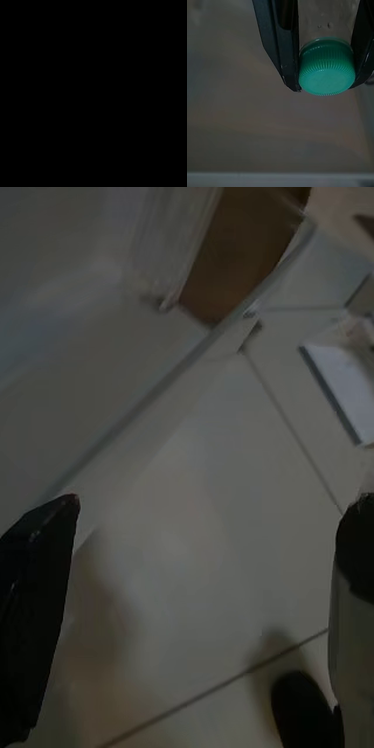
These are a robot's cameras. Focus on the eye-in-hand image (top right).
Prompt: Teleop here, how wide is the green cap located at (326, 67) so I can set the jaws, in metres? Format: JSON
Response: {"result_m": 0.024}

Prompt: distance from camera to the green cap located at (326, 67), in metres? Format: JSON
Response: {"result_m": 0.078}

